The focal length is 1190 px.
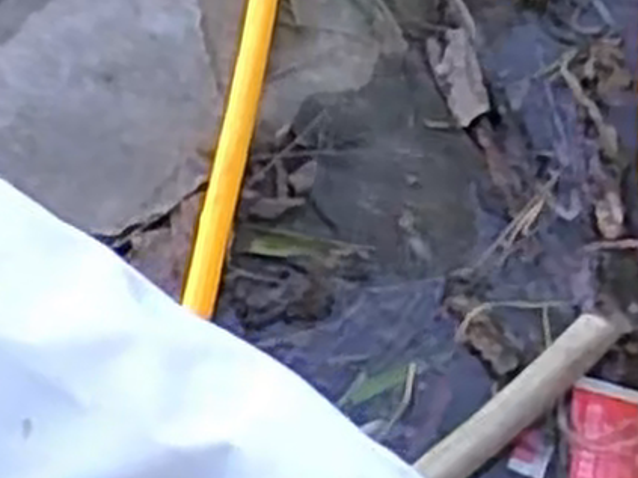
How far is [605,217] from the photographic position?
838mm

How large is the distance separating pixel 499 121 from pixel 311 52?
14.8cm

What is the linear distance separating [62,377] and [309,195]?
55.0 centimetres

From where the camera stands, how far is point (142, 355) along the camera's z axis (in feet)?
0.934

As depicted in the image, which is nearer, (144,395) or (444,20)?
(144,395)

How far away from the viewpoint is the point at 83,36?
2.851 ft

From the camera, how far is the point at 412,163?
33.08 inches

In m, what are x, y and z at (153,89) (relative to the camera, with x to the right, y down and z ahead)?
(-0.118, -0.107, 0.855)

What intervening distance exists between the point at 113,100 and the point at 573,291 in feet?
1.149

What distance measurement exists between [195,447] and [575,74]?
69.6cm

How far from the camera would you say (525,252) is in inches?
32.49

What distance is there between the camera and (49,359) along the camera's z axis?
28.1cm

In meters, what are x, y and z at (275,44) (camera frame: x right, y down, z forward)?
(-0.032, -0.143, 0.874)

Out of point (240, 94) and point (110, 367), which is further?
point (240, 94)

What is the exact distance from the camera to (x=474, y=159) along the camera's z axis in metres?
0.856

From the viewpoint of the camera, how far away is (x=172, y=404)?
0.280m

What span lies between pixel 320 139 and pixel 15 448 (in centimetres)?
57.9

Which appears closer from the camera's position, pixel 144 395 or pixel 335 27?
pixel 144 395

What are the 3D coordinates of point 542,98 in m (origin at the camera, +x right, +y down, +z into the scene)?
(0.169, -0.106, 0.894)

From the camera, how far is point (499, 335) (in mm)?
793

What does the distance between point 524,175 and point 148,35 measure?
0.292m
